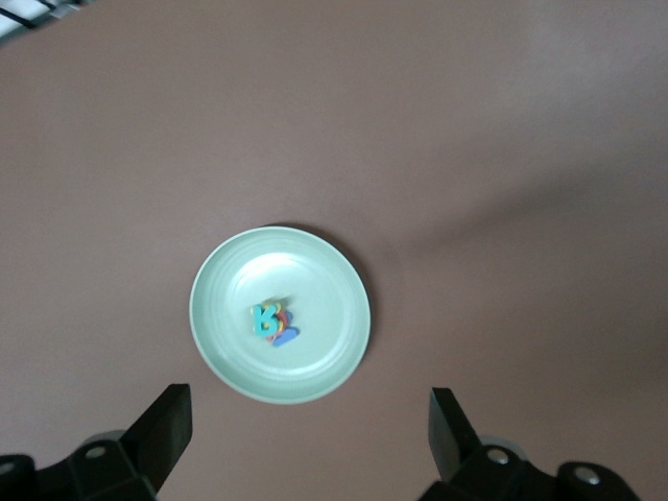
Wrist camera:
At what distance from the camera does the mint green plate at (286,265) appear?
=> 44.9 cm
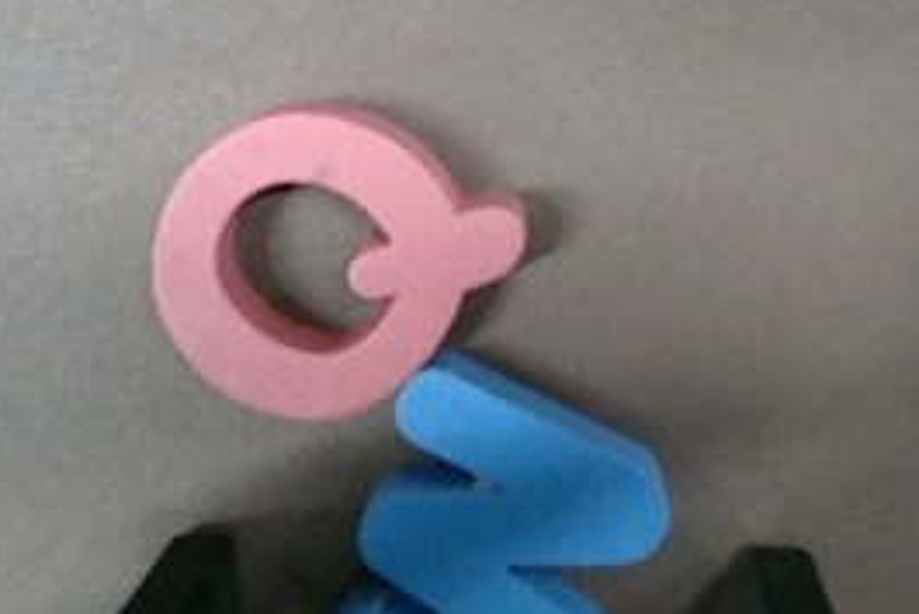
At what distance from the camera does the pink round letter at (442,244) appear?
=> 13.8 cm
